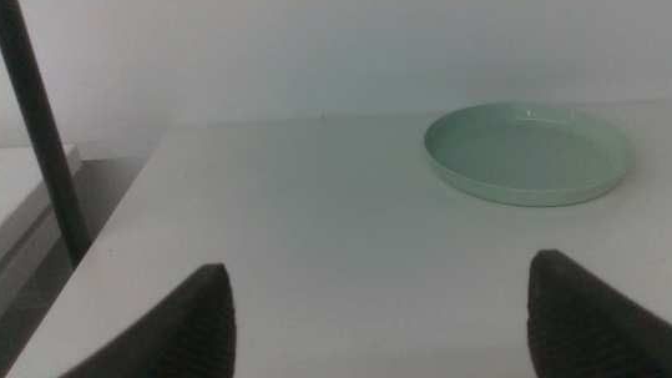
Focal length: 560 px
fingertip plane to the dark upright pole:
264 millimetres
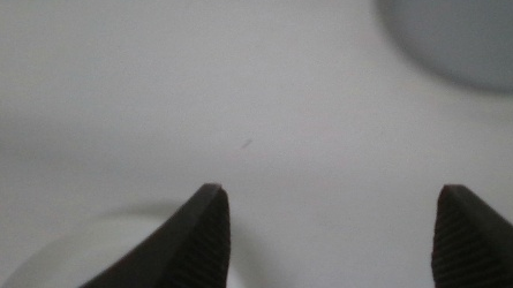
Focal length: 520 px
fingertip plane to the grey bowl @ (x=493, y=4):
335 millimetres
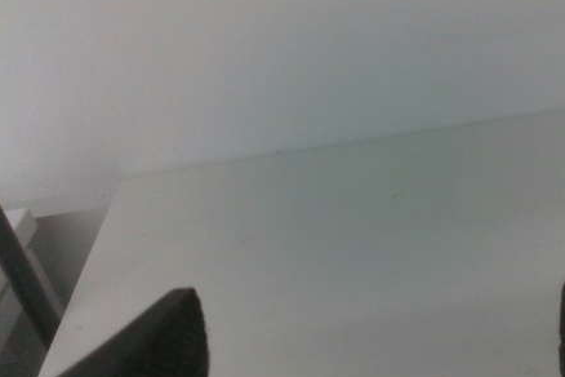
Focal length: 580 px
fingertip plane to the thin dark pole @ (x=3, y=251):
260 millimetres
